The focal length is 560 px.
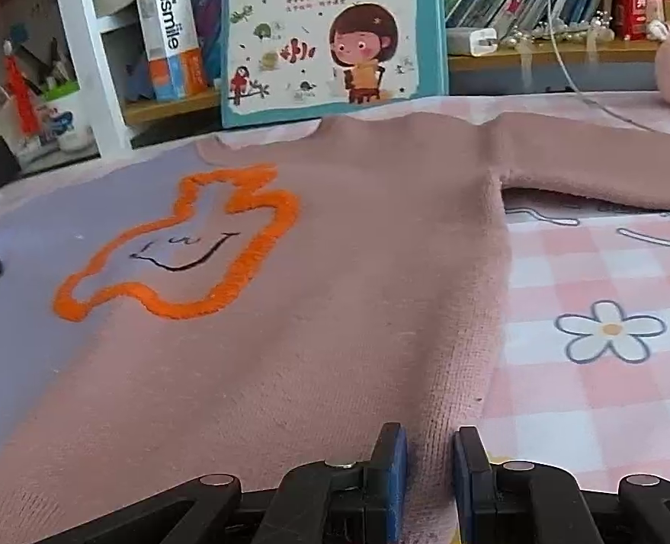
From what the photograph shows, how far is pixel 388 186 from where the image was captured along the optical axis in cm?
35.1

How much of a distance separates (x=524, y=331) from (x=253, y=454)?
0.119 metres

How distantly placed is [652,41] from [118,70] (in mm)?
651

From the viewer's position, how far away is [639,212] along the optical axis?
0.280m

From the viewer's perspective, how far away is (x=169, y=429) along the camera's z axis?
0.574 feet

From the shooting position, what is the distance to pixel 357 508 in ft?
0.280

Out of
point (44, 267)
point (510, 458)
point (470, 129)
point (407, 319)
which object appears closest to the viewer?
point (510, 458)

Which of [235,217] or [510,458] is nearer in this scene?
[510,458]

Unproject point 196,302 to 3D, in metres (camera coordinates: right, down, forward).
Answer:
(-0.068, 0.014, 0.274)

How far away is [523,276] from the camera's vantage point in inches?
9.81

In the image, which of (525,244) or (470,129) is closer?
(525,244)

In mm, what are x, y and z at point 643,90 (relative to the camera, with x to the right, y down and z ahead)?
(324, -202, 526)

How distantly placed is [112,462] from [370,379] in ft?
0.287

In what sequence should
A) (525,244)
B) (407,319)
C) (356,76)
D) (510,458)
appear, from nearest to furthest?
(510,458) < (407,319) < (525,244) < (356,76)

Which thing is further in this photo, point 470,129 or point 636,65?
point 636,65

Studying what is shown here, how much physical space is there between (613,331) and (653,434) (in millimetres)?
56

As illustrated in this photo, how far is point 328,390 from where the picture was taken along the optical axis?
0.175m

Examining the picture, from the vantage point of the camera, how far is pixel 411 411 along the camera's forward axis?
15.5 centimetres

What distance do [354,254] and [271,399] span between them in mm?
119

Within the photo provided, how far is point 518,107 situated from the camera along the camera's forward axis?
490mm

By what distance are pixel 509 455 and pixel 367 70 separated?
1.538ft

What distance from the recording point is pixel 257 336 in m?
0.212

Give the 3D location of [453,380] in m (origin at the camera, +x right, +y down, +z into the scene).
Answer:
(0.035, 0.032, 0.164)
